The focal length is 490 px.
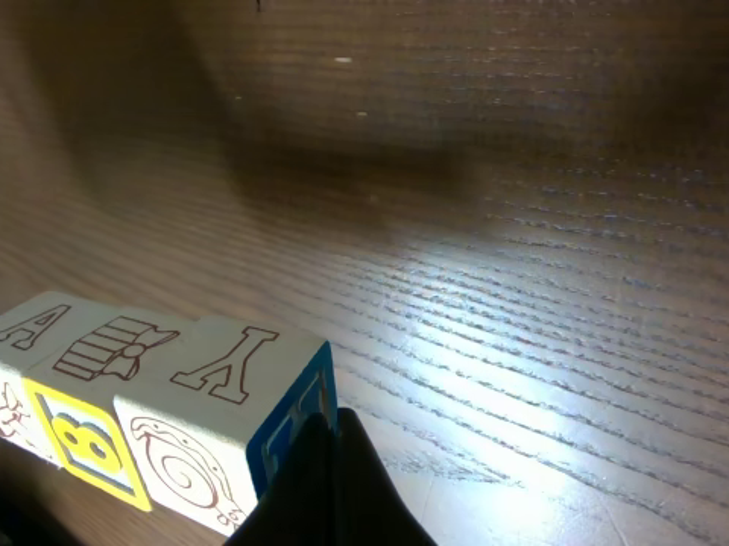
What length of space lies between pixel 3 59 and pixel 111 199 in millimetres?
99

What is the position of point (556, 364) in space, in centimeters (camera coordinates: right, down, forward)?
(5.6, 2.7, 15.2)

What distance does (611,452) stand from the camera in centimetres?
15.1

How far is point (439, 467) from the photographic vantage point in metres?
0.179

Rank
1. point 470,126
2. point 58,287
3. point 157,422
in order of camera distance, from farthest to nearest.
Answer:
point 58,287 > point 470,126 > point 157,422

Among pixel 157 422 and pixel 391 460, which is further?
pixel 391 460

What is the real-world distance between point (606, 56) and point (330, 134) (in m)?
0.081

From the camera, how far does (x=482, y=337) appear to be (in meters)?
0.160

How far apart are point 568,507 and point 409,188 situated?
0.113 m

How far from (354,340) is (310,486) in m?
0.116

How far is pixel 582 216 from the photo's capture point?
139mm

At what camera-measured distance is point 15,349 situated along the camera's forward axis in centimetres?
10.5

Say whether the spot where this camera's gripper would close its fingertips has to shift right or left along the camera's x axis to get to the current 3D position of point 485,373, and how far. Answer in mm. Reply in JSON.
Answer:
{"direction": "right", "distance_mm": 48}

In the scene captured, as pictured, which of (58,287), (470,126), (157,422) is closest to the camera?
(157,422)

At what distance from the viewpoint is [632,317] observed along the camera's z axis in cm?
14.0

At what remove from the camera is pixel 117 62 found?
0.654 ft

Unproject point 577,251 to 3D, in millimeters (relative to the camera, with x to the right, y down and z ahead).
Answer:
(58, -6, 141)

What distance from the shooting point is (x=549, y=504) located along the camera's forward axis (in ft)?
0.539

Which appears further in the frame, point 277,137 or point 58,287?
point 58,287

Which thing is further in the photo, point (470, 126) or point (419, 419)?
point (419, 419)

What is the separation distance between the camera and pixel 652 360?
0.140 meters

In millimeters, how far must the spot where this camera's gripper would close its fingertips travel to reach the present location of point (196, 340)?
34

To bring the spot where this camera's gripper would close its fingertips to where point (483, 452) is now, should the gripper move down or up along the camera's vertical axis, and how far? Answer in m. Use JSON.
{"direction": "down", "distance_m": 0.026}

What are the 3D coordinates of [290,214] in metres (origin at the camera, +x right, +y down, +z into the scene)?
(-0.027, -0.022, 0.180)

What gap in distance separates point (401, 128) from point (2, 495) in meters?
0.442

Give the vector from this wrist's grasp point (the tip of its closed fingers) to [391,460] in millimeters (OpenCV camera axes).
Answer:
(19, 36, 93)
